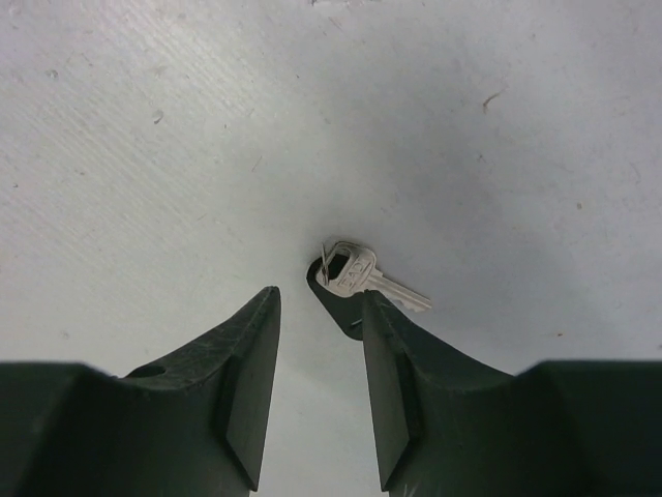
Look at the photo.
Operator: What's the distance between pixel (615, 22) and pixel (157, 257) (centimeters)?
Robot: About 18.6 cm.
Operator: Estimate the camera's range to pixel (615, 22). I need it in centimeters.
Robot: About 12.2 cm.
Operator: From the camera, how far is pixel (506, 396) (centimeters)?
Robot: About 3.9 cm.
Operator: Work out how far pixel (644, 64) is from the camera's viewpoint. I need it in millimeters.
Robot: About 127 mm.
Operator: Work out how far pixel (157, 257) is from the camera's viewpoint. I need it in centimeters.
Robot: About 17.8 cm.
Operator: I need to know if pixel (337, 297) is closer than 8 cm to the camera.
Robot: No.
